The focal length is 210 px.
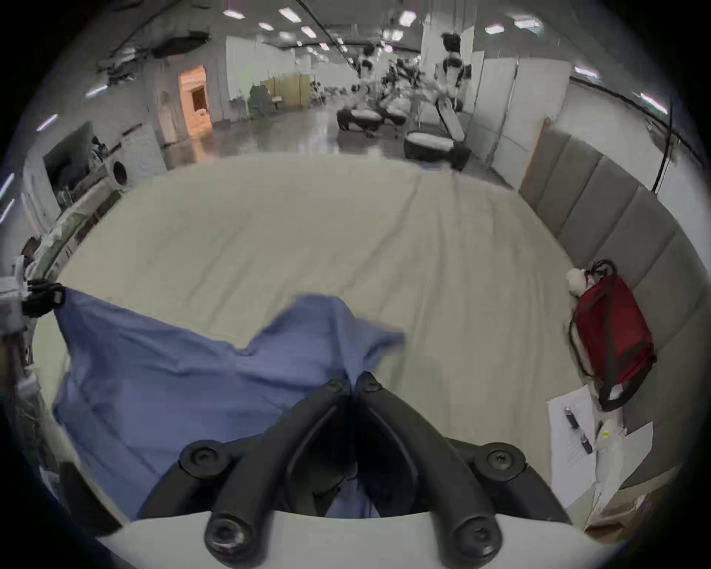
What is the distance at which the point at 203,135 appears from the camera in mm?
3725

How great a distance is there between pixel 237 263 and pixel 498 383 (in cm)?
43.8

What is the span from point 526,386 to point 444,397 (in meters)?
0.14

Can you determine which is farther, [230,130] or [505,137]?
[230,130]

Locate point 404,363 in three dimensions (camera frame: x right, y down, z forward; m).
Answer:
(0.059, 0.094, 0.238)

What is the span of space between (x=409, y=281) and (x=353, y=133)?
3.46m

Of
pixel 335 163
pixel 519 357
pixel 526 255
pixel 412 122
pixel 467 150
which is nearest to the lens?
pixel 519 357

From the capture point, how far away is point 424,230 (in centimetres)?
40.3

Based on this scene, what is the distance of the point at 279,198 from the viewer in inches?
17.93

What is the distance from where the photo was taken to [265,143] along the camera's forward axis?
8.276 ft

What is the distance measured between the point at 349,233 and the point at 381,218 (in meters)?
0.09

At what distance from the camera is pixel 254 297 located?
0.921ft

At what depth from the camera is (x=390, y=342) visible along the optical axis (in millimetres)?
253

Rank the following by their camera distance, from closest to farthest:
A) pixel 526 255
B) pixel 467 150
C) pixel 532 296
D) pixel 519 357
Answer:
pixel 519 357 < pixel 532 296 < pixel 526 255 < pixel 467 150

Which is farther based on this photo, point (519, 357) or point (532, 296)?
point (532, 296)

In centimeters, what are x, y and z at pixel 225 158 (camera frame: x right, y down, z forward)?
(-57.9, -56.0, 70.5)

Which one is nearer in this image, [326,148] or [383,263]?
[383,263]

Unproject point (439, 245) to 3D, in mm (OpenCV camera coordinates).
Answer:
(161, -76, 379)

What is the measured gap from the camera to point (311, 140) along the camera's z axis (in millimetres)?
2517

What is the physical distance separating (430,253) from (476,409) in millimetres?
264

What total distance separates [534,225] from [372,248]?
57.6 centimetres

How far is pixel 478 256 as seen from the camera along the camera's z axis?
1.208 feet

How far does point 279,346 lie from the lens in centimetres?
19.0
